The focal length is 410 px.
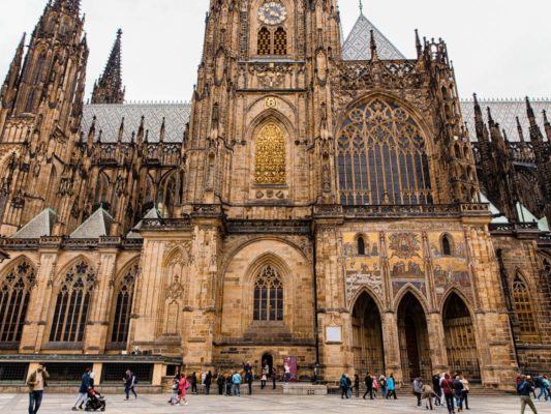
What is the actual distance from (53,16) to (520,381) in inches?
2012

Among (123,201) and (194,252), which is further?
(123,201)

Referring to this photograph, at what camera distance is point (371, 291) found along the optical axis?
22.3 metres

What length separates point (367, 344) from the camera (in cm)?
2315

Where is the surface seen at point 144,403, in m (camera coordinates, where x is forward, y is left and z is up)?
(13.67, 4.36, -6.50)

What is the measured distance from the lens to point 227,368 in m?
22.1

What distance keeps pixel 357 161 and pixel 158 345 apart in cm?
1691

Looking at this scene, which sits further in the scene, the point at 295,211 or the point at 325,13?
the point at 325,13

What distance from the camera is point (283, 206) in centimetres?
2626

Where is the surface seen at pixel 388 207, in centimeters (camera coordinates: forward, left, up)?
(2398, -650, -3)

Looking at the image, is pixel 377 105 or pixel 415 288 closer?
pixel 415 288

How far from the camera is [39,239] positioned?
29416mm

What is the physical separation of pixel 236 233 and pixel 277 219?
104 inches

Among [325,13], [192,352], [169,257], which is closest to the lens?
[192,352]

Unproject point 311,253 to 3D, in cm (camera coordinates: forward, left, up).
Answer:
(2444, -213, -271)

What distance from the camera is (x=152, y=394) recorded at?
57.9ft

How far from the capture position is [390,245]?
2314 cm

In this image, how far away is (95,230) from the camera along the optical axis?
31.2 m

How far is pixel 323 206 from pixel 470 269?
8543 millimetres

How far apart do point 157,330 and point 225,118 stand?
14.1 meters

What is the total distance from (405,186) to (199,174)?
13.5 metres

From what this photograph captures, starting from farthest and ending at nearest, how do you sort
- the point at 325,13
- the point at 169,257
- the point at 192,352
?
the point at 325,13 > the point at 169,257 > the point at 192,352

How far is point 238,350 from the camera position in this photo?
22533 millimetres
